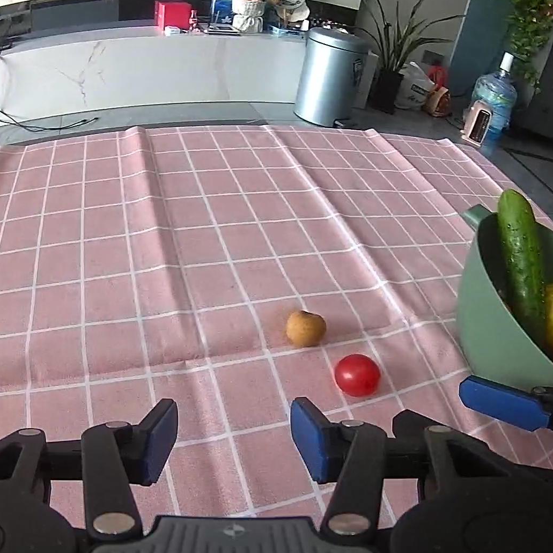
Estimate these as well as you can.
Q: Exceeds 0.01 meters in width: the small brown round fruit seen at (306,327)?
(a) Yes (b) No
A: (a) Yes
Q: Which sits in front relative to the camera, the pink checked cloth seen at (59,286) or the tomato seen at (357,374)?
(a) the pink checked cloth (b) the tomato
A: (b) the tomato
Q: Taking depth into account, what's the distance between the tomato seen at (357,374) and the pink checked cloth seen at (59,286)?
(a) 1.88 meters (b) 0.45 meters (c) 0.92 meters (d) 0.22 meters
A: (d) 0.22 meters
